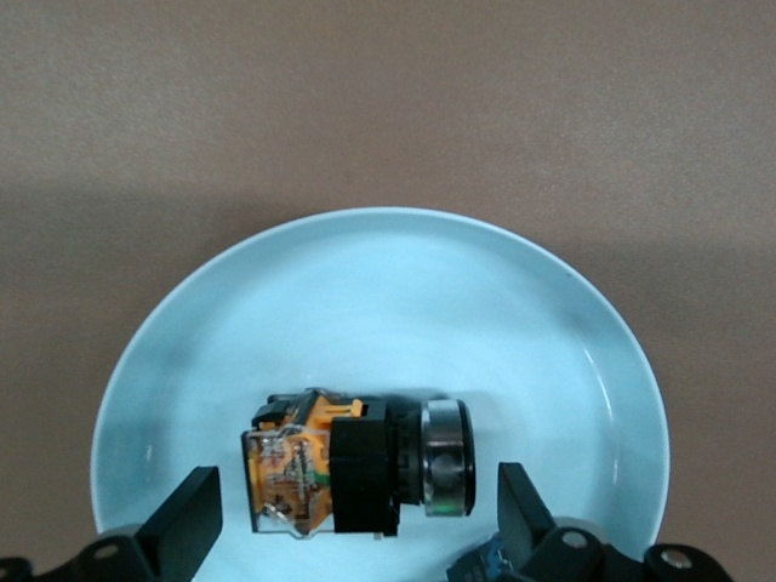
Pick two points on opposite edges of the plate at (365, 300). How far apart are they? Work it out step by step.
Real size ≈ 17.2 cm
Opposite edges: (106, 394), (658, 394)
Apparent size = 658 - 106 = 552 px
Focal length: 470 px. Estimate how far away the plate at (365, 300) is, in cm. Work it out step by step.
Distance from the camera = focal length * real size / apparent size = 470 * 17.2 / 552 = 14.6 cm
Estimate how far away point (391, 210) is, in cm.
13.1
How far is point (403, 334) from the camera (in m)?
0.159
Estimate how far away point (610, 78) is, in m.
0.148
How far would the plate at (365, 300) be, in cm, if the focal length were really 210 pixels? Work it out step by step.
Distance from the camera = focal length * real size / apparent size = 210 * 17.2 / 552 = 6.5 cm
